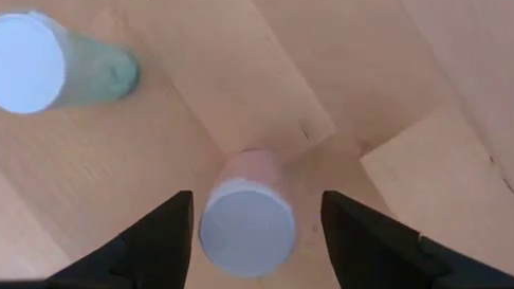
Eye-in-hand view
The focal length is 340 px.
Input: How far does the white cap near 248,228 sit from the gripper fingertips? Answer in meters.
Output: 0.023 m
